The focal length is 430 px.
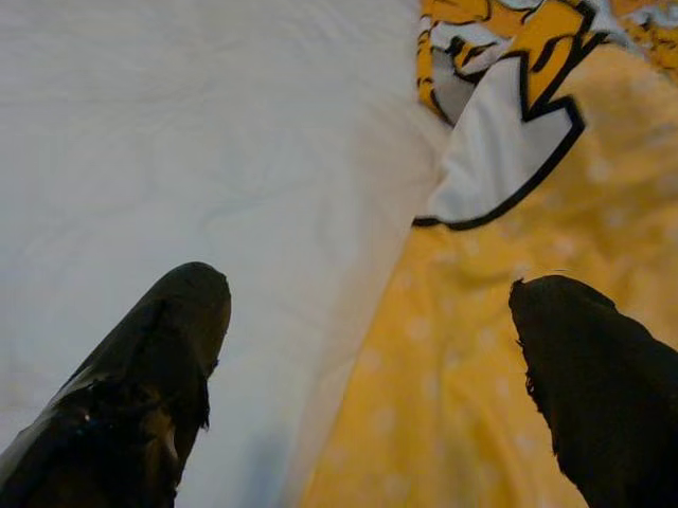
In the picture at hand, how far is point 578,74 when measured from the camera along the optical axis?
20.8 cm

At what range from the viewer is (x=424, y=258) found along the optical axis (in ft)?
0.737

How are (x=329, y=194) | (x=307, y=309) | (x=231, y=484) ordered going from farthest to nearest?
(x=329, y=194) > (x=307, y=309) > (x=231, y=484)

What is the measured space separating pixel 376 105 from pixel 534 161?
0.550 ft

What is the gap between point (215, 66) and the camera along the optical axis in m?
0.360

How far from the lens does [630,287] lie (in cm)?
20.3

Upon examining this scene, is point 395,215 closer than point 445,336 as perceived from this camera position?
No

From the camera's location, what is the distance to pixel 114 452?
5.7cm

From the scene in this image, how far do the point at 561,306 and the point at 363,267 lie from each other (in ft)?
0.541

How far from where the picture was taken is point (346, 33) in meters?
0.432

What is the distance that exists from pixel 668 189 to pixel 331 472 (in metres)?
0.194

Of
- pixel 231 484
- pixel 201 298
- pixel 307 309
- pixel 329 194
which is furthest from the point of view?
pixel 329 194

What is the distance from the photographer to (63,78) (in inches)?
12.53

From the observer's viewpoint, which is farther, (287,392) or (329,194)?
(329,194)

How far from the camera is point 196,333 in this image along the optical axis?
0.078 metres

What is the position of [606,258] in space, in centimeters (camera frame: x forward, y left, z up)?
(21.2, -13.4, -0.4)

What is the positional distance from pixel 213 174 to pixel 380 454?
0.195 meters

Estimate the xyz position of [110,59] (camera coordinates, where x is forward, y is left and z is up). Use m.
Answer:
(0.344, 0.181, 0.154)

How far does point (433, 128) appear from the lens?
0.346 m

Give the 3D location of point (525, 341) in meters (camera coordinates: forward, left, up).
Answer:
(0.097, -0.043, -0.020)

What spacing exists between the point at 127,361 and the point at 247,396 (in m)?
0.141

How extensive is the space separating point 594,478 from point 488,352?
13.8cm

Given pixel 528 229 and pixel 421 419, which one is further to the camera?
pixel 528 229
